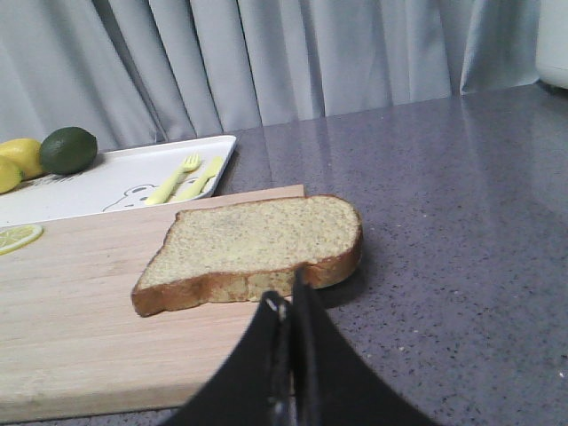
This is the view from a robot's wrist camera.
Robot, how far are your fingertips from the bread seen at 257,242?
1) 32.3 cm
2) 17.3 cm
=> 2
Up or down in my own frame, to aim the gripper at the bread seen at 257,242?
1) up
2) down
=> 2
